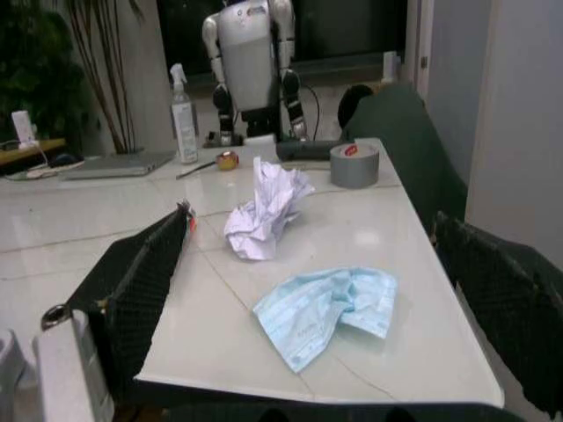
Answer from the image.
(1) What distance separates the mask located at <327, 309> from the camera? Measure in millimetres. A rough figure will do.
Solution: around 307 mm
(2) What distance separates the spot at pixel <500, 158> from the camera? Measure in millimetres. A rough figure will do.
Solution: around 712 mm
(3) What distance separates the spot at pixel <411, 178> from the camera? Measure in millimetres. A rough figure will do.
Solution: around 1037 mm
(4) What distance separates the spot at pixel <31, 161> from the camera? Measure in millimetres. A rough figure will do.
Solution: around 1681 mm
